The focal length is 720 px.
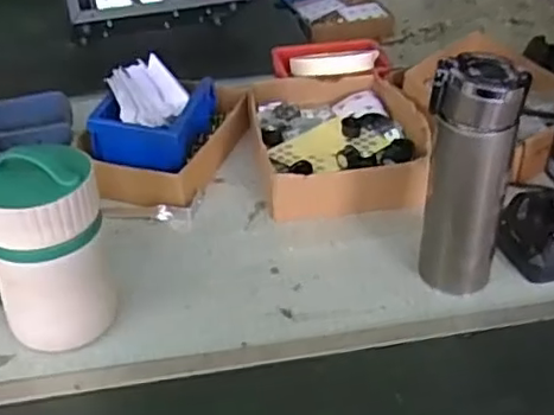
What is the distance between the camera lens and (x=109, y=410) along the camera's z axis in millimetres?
547

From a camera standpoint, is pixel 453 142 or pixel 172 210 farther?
pixel 172 210

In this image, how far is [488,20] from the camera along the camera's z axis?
4.878 ft

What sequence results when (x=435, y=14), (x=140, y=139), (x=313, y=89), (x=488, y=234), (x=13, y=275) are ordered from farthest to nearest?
(x=435, y=14) > (x=313, y=89) > (x=140, y=139) > (x=488, y=234) > (x=13, y=275)

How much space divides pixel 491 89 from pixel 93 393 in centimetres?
39.0

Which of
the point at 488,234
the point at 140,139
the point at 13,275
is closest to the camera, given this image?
the point at 13,275

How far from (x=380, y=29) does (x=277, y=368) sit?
0.986m

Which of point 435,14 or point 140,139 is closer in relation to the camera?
point 140,139

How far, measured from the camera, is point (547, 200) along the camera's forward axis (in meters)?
0.695

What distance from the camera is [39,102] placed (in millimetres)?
903

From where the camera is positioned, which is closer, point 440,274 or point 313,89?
point 440,274

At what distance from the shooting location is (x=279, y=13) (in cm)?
130.6

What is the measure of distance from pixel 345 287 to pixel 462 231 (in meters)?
0.117

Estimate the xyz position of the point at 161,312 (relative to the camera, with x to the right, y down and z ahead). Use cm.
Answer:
(-10.3, 9.4, 64.3)

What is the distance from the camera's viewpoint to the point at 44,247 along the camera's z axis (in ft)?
1.741

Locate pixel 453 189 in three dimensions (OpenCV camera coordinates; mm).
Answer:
(151, -16, 620)

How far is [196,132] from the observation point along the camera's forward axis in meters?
0.846

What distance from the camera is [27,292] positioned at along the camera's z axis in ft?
1.874

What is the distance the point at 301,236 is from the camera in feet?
2.425

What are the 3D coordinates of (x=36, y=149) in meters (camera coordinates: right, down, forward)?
(-0.195, -0.047, 0.575)

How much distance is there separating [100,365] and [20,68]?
74.3 cm

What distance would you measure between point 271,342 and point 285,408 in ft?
0.249

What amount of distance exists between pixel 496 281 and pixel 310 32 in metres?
0.782
